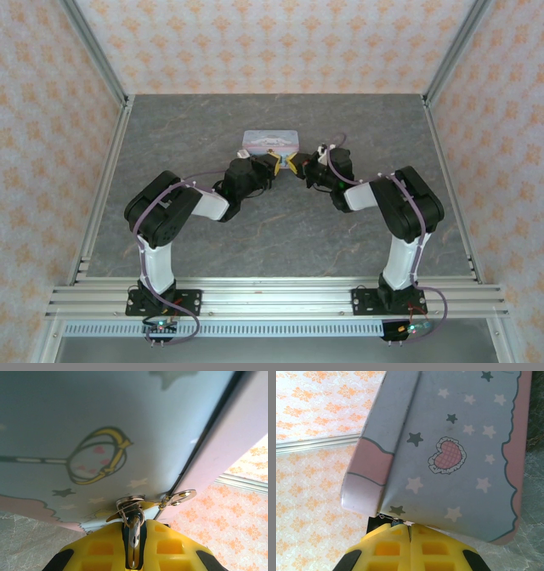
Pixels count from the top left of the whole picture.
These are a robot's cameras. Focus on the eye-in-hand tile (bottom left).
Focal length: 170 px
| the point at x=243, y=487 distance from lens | 719 mm |
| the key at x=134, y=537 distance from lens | 67 mm |
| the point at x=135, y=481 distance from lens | 62 mm |
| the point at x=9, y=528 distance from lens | 131 mm |
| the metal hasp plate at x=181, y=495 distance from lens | 78 mm |
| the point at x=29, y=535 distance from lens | 157 mm |
